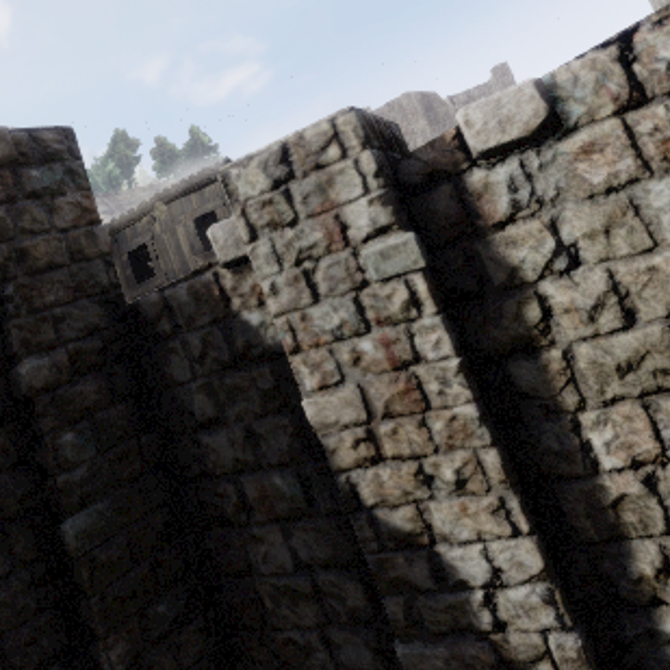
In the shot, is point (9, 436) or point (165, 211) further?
point (165, 211)

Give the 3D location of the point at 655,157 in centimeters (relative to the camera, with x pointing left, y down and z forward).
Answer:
(-208, -123, 506)

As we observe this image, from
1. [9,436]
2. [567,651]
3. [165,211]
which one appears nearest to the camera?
[567,651]

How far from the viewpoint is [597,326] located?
538 centimetres

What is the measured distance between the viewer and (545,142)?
5.25 meters

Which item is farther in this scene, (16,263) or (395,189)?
(16,263)

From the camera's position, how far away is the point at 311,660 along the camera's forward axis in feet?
21.9

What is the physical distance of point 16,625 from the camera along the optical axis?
569 cm

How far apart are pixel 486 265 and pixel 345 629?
11.2ft

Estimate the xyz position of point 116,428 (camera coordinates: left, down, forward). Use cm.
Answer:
(212, 88, 649)

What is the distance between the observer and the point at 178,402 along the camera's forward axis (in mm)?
6744

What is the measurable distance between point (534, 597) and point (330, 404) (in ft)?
6.24

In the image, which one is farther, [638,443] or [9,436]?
[9,436]

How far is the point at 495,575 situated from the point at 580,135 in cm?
319

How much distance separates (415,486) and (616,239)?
228 cm

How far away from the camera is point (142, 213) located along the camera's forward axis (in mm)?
17744

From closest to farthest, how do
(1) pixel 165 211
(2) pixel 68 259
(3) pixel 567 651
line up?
1. (3) pixel 567 651
2. (2) pixel 68 259
3. (1) pixel 165 211

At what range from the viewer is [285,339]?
5.77m

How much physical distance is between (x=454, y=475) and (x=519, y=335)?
1.15m

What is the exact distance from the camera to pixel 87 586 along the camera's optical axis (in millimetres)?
6001

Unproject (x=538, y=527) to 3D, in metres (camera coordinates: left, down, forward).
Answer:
(-1.39, 1.35, 5.57)

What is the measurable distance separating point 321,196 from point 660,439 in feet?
9.43

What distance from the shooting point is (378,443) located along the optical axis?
223 inches
